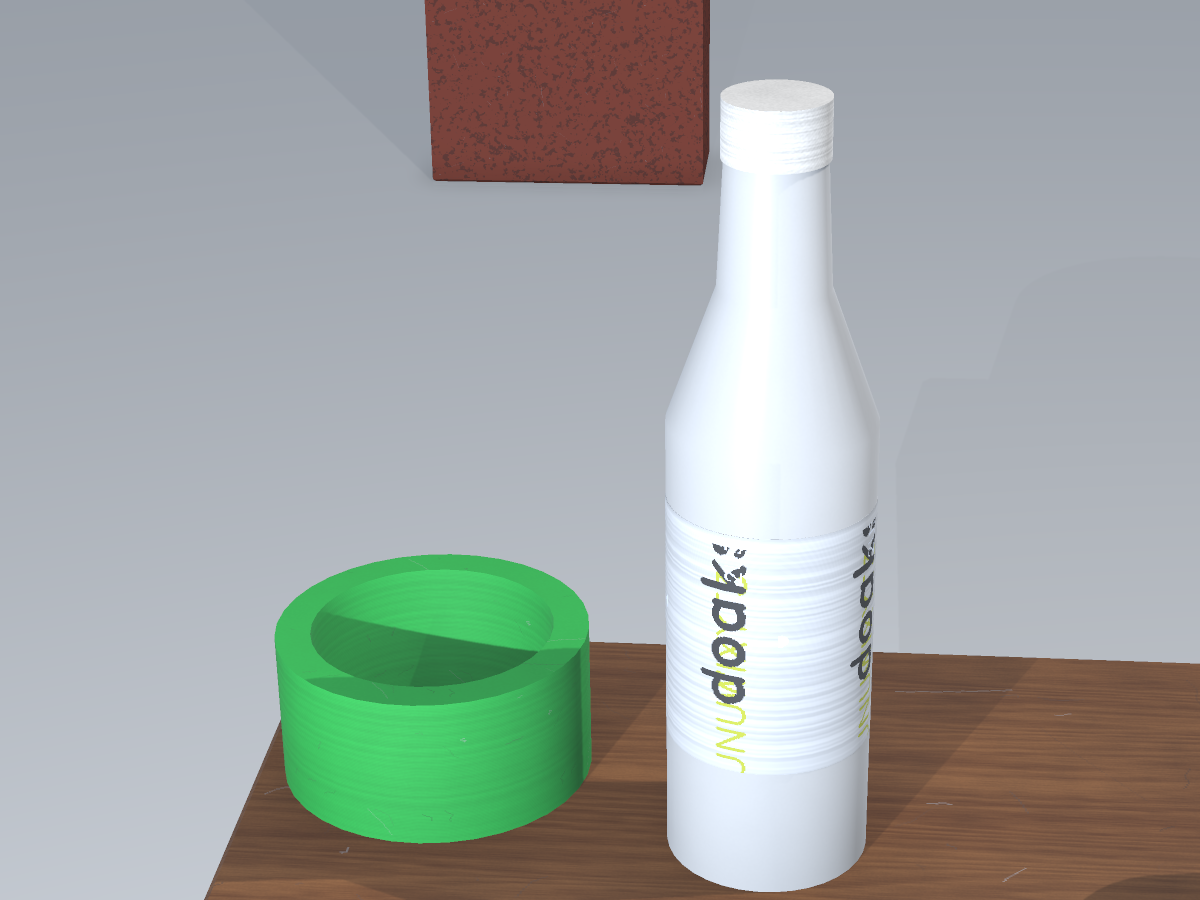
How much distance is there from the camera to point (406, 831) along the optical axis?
0.739 m

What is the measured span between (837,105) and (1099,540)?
1518 mm

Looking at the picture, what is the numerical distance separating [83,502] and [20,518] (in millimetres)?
68

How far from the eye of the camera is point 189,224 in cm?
335.6

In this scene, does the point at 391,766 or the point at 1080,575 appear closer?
the point at 391,766

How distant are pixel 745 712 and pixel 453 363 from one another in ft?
7.271

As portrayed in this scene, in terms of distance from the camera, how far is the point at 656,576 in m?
2.388

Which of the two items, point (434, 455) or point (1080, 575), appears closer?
point (1080, 575)

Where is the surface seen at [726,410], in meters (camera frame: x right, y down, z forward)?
(0.034, -0.011, 0.660)

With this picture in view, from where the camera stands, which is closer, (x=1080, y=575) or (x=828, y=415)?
(x=828, y=415)

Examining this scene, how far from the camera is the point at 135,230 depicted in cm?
333.7

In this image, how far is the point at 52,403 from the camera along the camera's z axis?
110.23 inches

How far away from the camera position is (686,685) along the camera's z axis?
700mm

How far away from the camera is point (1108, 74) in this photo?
155.66 inches

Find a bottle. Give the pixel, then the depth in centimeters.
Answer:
(771, 525), 66.5 centimeters

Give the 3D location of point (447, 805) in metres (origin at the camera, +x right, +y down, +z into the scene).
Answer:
(-0.046, 0.107, 0.735)

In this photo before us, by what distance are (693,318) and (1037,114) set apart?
1000mm

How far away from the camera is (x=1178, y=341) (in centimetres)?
291.6
